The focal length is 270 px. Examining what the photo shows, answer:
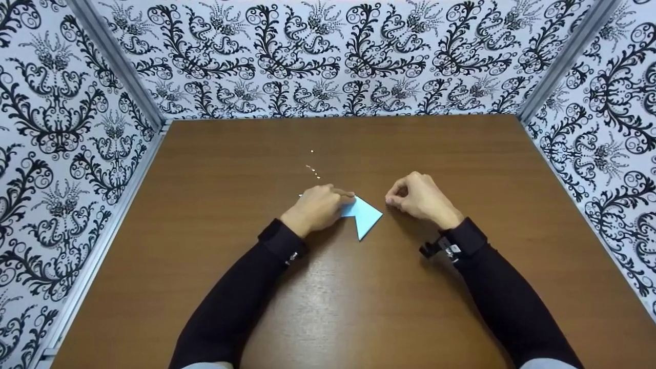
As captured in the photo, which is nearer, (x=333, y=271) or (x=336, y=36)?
(x=333, y=271)

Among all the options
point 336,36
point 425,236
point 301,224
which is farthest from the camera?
point 336,36

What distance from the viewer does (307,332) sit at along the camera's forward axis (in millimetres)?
483

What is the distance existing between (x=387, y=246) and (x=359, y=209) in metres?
0.109

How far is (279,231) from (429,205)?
0.288m

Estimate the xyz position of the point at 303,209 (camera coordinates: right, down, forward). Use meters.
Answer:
(-0.046, 0.054, 0.528)

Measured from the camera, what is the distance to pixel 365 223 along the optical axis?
618 mm

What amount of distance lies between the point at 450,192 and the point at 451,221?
225mm

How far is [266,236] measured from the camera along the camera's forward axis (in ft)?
1.639

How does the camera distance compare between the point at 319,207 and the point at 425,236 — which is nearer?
the point at 319,207

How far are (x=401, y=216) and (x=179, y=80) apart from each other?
0.731 m

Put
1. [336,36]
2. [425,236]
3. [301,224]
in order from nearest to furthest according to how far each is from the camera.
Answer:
[301,224], [425,236], [336,36]

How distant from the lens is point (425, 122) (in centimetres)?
86.3

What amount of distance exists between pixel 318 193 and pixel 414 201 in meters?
0.196

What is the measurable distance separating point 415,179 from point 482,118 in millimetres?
493

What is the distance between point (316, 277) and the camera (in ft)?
1.796

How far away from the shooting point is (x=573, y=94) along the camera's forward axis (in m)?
0.720

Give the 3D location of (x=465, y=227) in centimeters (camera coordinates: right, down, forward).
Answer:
(24.7, 8.1, 47.4)

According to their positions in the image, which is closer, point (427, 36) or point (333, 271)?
point (333, 271)

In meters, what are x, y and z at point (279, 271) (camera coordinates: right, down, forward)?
(-0.090, 0.170, 0.511)

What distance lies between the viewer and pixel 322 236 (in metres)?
0.608

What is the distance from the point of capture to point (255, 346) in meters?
0.475

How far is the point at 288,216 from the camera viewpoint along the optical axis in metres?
0.518
